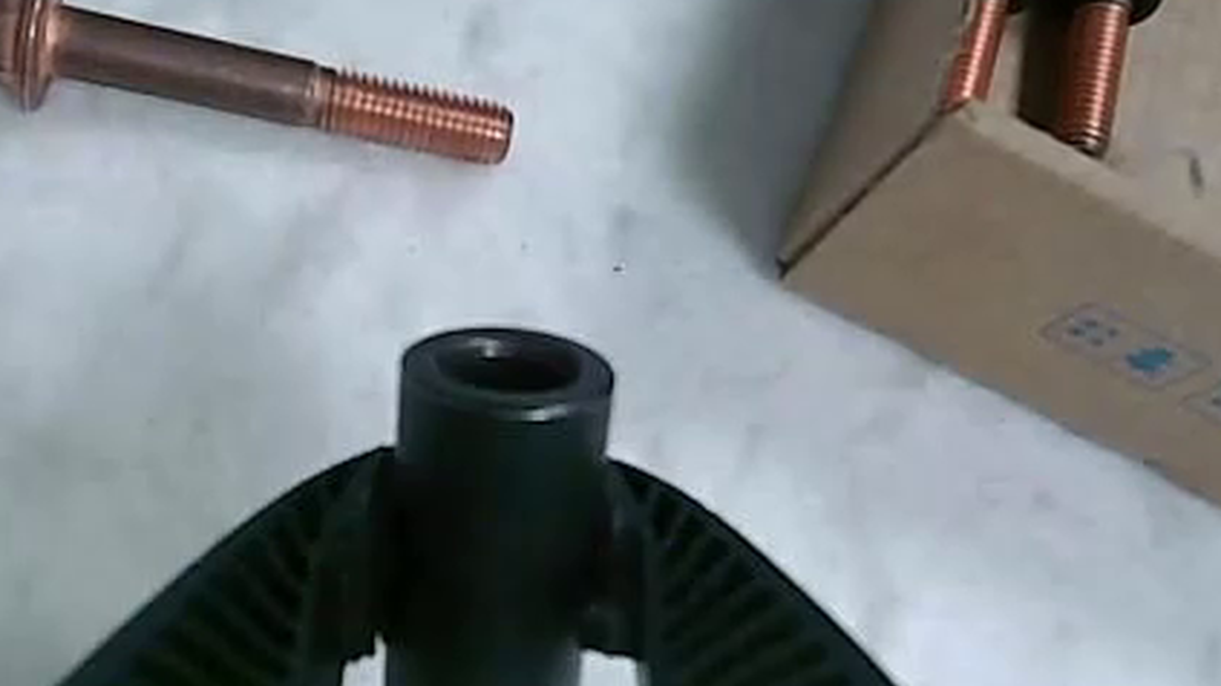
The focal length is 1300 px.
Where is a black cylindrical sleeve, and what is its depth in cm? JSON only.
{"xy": [496, 572], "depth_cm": 11.9}
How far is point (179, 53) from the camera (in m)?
0.17
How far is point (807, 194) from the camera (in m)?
0.19
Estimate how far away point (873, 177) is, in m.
0.16
